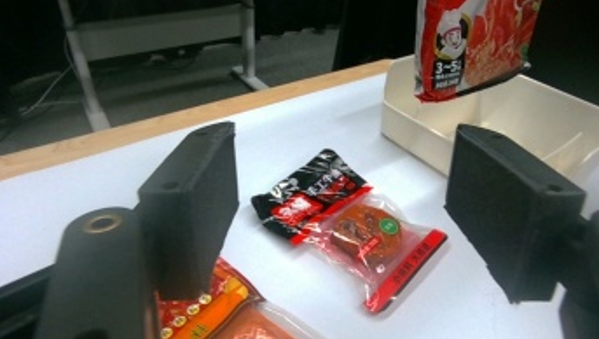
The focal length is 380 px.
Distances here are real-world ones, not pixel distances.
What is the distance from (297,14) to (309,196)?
2.448 meters

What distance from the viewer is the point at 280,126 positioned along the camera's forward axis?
0.489 m

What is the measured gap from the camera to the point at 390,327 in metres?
0.279

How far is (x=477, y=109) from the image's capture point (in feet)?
1.630

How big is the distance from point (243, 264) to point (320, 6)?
2615 millimetres

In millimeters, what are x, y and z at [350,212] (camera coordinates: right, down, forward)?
(47, 39, 348)

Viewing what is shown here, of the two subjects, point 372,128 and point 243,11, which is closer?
point 372,128

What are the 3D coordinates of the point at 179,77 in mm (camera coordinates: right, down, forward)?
(-639, -488, 2050)

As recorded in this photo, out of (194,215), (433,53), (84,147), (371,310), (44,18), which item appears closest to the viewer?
(194,215)

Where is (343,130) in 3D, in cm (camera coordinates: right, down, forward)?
(5.7, -5.1, 49.4)

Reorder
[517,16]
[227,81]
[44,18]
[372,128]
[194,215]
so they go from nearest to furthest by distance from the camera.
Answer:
[194,215], [517,16], [372,128], [44,18], [227,81]

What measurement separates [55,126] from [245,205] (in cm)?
158.3

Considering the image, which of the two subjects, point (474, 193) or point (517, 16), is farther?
point (517, 16)

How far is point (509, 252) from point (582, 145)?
41.9 centimetres

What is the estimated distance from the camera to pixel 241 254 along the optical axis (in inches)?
12.87

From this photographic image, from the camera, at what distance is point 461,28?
1.027ft

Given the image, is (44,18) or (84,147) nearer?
(84,147)

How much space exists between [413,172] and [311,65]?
1.971 m

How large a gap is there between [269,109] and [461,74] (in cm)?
26.6

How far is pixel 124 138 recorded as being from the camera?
459 millimetres

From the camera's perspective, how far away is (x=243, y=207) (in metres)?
0.371

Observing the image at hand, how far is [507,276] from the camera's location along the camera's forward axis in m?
0.081

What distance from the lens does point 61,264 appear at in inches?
2.46
